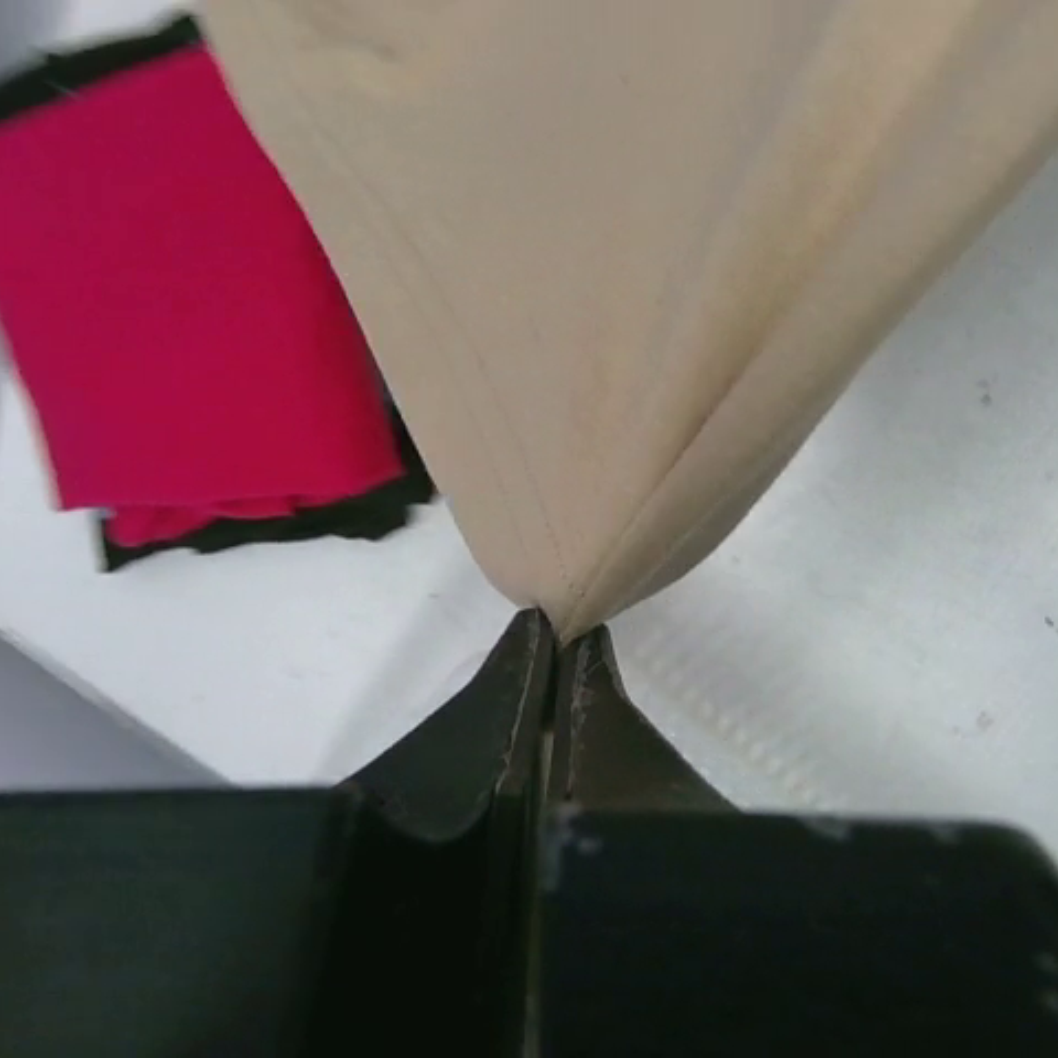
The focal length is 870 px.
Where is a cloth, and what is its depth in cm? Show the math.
Pixel: (133, 230)
Endpoints: (81, 93), (250, 514)
Span in the image = √((250 - 81)² + (514 - 93)²) = 454 px
True span ≈ 20.4 cm
Depth = focal length · true span / span in the image = 870 · 20.4 / 454 = 39.1 cm
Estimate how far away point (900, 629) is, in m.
0.384
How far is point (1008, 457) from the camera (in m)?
0.352
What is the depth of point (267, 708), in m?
0.517
